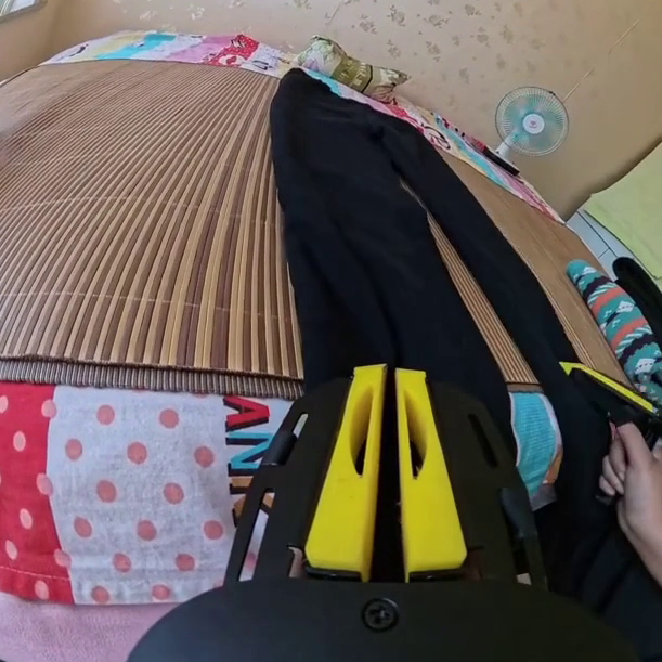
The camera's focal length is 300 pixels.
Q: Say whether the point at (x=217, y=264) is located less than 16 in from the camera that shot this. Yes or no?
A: Yes
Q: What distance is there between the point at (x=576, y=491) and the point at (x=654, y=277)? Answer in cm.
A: 220.5 cm
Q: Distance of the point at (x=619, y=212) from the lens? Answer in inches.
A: 60.2 in
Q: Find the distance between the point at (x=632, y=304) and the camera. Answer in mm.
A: 481 mm
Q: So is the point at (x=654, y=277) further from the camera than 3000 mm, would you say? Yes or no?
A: No
